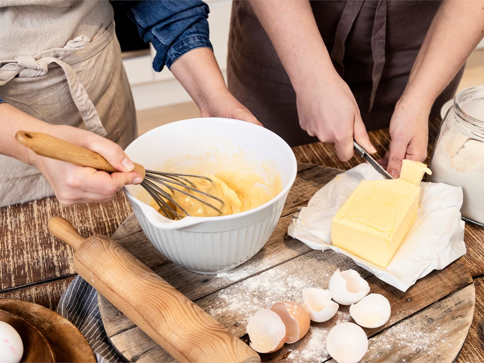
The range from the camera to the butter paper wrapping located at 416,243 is 87.8 cm.
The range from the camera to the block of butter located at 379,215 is 85.6 cm.
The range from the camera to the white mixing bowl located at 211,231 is 77.3 cm.
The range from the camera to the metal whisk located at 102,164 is 73.1 cm.
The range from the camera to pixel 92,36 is 100.0 cm.
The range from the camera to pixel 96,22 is 100.6 cm.
